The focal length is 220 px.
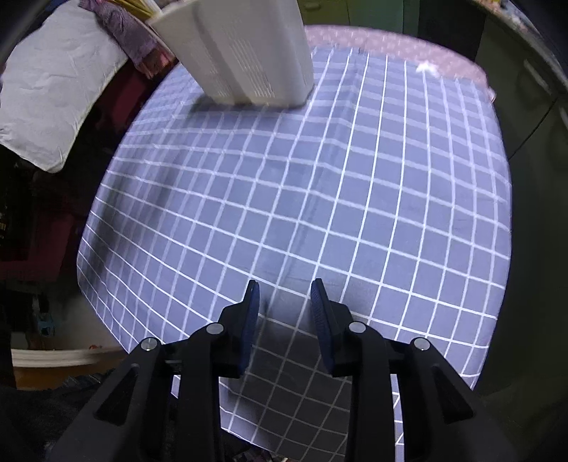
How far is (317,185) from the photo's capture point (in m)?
0.176

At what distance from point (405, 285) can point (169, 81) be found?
50.2 centimetres

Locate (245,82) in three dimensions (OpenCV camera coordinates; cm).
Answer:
(-3.9, -16.3, 19.0)

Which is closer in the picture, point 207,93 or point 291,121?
point 291,121

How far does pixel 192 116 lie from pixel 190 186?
0.117 metres

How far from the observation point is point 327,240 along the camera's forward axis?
0.538 ft

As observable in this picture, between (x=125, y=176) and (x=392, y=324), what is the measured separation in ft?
1.244

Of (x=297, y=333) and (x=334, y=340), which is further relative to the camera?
(x=297, y=333)

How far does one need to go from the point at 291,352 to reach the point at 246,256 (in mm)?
86

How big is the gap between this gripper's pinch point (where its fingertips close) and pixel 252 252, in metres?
0.059

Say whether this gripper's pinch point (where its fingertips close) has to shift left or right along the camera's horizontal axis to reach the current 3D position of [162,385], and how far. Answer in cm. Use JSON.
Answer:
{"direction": "left", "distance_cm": 4.2}

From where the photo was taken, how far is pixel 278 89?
0.620 ft

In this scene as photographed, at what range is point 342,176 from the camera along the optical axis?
0.173 m

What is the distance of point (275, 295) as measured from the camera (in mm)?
164

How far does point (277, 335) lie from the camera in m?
0.156

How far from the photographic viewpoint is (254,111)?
0.218 metres

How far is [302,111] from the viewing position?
7.88 inches

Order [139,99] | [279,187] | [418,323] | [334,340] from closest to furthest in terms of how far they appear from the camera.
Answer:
[334,340] < [418,323] < [279,187] < [139,99]

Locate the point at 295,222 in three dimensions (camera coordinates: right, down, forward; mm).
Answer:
(11, -10, 174)

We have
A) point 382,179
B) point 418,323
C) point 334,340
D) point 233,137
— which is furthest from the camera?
point 233,137

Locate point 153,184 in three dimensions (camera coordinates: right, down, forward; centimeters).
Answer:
(-16.3, -6.4, 23.7)

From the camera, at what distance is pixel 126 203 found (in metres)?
0.248

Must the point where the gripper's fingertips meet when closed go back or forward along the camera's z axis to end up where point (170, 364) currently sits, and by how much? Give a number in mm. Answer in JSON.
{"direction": "back", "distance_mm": 66}

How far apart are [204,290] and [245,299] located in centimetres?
9.7

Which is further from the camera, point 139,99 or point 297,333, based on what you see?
point 139,99

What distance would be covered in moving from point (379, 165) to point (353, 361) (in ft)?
0.509

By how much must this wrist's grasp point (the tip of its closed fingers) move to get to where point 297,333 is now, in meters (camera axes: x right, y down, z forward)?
(0.010, 0.037, 0.024)
